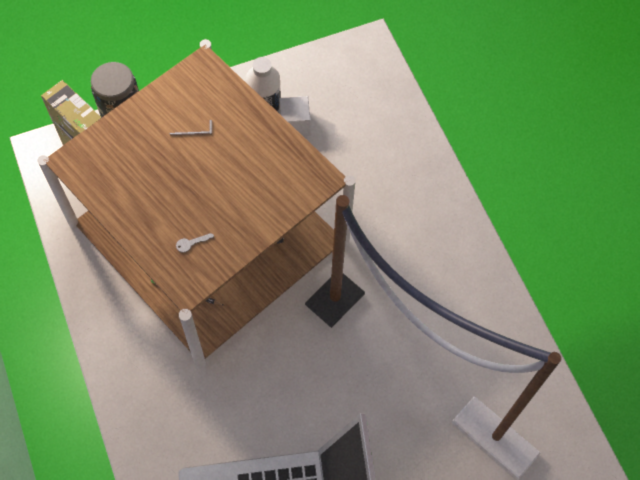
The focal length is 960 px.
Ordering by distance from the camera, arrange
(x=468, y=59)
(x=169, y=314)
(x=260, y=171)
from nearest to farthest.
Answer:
(x=260, y=171), (x=169, y=314), (x=468, y=59)

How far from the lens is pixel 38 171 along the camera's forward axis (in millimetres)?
1578

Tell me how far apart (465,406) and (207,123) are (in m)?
0.56

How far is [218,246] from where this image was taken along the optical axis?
1300mm

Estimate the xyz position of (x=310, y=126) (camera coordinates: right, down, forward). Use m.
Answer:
(-0.016, -0.187, 1.586)

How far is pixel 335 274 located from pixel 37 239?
1293mm

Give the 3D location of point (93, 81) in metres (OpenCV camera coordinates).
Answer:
(-0.356, -0.249, 1.512)

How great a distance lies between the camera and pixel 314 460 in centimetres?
137.0

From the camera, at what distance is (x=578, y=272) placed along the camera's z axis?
242.1 centimetres

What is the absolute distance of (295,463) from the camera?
136.8cm

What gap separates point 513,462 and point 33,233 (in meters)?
1.51

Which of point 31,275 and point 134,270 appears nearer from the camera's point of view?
point 134,270

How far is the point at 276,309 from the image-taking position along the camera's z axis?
148.1 centimetres

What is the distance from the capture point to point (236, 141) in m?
1.37

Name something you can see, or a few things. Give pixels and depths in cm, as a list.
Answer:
- key (189, 243): 129.8 cm

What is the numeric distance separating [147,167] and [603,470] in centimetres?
78.1

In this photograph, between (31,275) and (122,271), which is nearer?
(122,271)

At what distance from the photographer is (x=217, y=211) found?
1323mm
